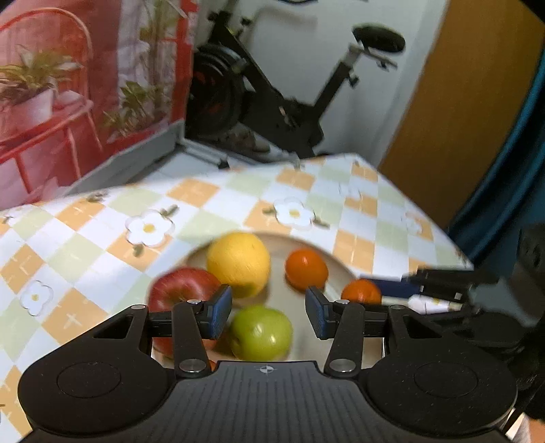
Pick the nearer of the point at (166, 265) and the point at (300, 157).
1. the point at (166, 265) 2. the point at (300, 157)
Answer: 1. the point at (166, 265)
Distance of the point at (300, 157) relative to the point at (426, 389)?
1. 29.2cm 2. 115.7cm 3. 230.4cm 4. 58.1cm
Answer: 2. 115.7cm
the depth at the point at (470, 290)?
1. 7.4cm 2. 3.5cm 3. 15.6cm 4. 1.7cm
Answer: 3. 15.6cm
